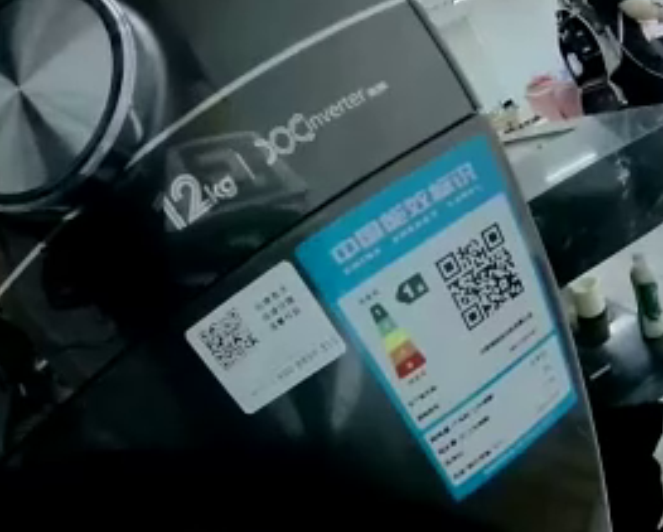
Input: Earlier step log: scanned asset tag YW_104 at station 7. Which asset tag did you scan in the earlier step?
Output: YW_104
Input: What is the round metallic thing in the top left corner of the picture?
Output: A silver dial or knob
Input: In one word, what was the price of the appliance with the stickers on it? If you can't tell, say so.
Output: Unknown
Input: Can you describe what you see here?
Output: A dark grey appliance marked 12kg, with a silver dial, a blue and white energy label and a smaller white sticker with a QR code, stands in front of a dark counter with some small bottles on it.
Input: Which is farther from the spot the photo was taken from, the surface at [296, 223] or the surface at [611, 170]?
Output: the surface at [611, 170]
